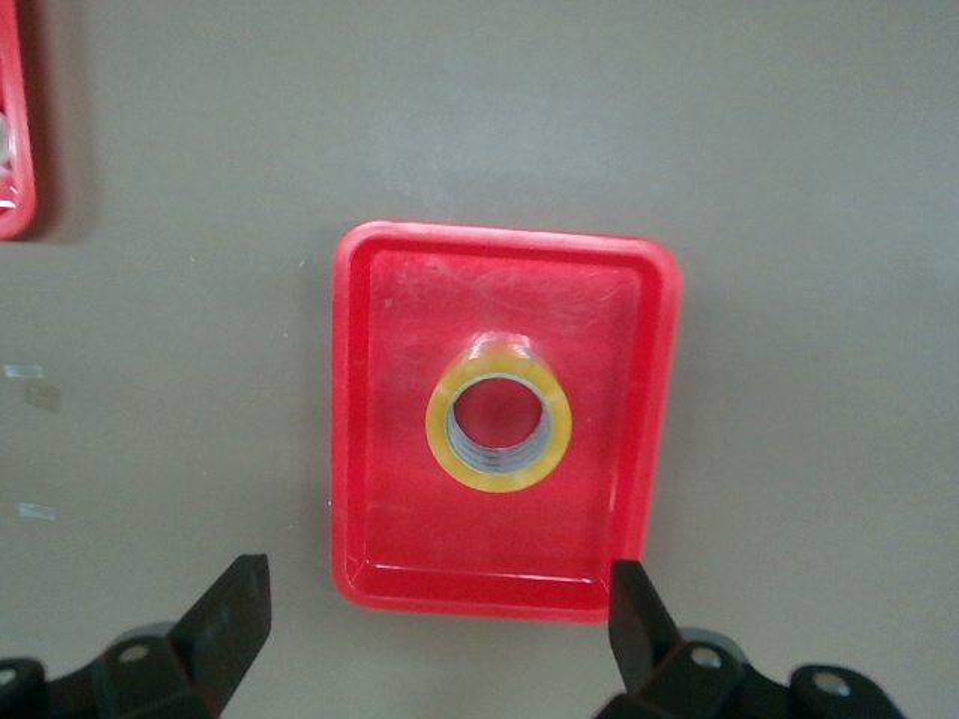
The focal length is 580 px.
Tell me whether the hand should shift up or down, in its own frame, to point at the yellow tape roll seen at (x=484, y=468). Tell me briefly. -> Move the gripper down.
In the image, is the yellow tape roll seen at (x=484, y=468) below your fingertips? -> No.
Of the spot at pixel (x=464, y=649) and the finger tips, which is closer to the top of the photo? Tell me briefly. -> The finger tips are closer to the top edge than the spot at pixel (x=464, y=649).
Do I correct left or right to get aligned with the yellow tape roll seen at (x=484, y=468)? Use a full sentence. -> Measured against the claw, the yellow tape roll seen at (x=484, y=468) lies right.
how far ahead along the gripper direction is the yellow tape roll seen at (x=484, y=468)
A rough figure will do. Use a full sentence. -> Measured along the approach axis, the fingertips are short of the yellow tape roll seen at (x=484, y=468) by 29 centimeters.
